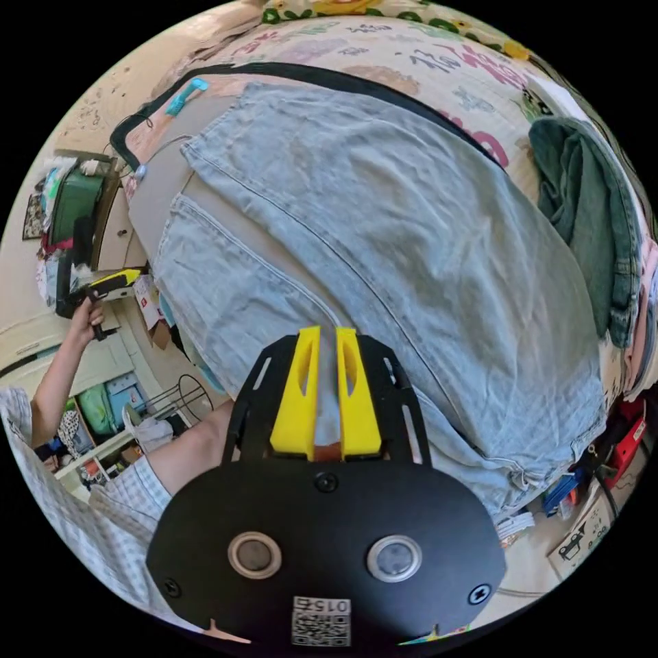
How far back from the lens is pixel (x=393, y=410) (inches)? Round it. around 3 inches
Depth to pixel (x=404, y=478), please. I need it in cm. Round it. around 4 centimetres
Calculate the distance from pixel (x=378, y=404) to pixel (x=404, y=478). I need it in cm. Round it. around 3 centimetres
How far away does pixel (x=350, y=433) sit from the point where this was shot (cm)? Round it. around 6 centimetres
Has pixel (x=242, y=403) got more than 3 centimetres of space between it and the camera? yep
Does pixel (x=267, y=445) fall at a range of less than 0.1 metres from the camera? yep
